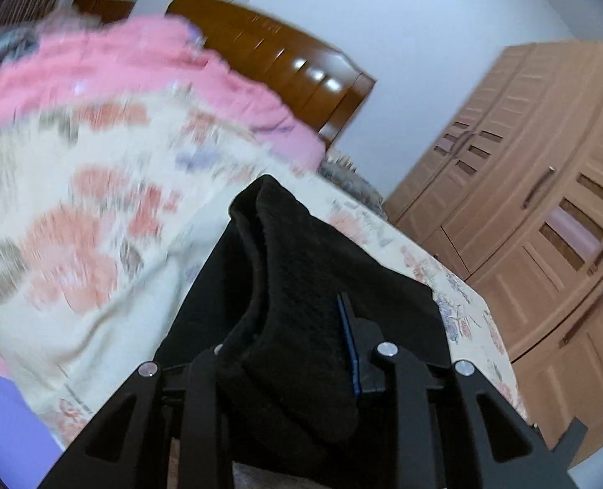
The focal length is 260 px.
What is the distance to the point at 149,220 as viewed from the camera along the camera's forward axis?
0.23 meters

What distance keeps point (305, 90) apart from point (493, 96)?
1268mm

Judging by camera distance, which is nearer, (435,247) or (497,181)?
(497,181)

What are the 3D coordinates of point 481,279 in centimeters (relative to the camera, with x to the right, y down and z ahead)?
(64.8, 13.2, 76.0)

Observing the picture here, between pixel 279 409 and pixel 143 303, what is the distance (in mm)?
161

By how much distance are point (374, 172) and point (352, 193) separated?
471 millimetres

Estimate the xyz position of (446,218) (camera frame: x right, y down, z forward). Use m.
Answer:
(0.719, -0.129, 1.137)

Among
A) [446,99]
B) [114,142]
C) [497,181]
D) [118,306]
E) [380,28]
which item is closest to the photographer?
[118,306]

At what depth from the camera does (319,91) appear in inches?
58.49

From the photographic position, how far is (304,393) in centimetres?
6.7

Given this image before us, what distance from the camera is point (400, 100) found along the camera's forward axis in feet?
5.06

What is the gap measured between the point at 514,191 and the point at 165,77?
1.38 metres

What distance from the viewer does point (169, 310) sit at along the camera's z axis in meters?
0.18

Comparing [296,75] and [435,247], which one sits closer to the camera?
[435,247]

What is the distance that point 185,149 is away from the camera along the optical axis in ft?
1.24

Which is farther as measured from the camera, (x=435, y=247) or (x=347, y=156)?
(x=347, y=156)

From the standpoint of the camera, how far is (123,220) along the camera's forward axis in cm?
20.5

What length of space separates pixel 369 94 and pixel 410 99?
1.015ft

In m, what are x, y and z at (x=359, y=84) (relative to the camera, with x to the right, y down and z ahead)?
(0.385, -1.078, 1.470)

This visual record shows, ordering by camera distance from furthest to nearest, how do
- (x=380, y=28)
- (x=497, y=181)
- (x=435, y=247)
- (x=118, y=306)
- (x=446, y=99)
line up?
(x=446, y=99) → (x=380, y=28) → (x=435, y=247) → (x=497, y=181) → (x=118, y=306)

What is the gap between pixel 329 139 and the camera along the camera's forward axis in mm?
1636

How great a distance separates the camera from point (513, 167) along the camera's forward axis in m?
0.80

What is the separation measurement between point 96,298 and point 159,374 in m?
0.13
